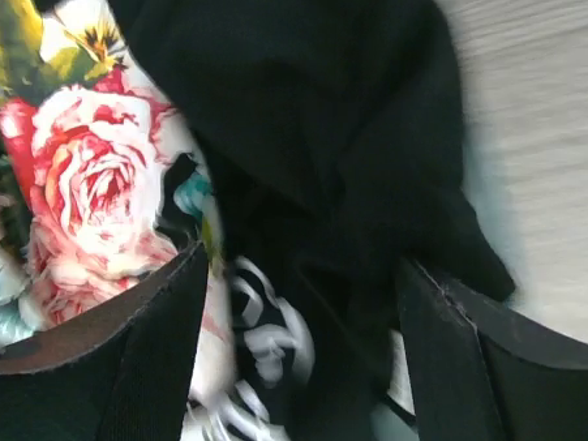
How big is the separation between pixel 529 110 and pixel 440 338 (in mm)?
146

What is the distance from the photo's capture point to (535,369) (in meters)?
0.062

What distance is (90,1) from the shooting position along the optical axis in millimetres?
191

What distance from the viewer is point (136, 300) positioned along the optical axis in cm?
10.1

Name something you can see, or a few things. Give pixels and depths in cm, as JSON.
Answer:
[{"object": "bunched black floral t-shirt", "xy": [292, 68], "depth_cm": 15.8}]

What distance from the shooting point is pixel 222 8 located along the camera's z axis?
0.531 feet

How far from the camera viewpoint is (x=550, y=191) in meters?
0.213

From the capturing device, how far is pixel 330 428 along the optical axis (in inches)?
7.20

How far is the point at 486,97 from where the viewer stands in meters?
0.214

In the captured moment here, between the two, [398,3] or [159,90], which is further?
[159,90]

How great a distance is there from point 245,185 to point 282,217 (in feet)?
0.061

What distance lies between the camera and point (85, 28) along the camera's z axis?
192 mm

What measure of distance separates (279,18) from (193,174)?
64 millimetres

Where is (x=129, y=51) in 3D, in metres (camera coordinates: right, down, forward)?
(-0.060, -0.062, 0.186)

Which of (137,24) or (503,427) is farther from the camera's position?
(137,24)

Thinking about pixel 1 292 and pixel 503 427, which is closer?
pixel 503 427

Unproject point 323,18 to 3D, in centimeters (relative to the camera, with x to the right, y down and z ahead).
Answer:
(0.9, -6.3, 15.7)

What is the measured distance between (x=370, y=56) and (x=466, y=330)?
0.328 feet
